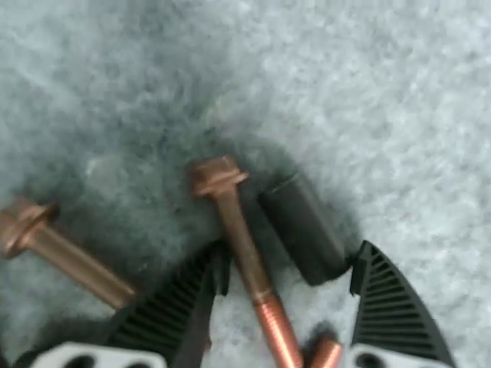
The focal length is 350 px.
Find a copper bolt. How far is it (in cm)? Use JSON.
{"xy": [238, 231], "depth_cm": 10.8}
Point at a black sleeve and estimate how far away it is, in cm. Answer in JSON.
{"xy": [303, 225], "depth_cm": 10.7}
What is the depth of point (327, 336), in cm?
11.8
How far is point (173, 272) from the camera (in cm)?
10.0
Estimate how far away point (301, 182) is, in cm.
11.0
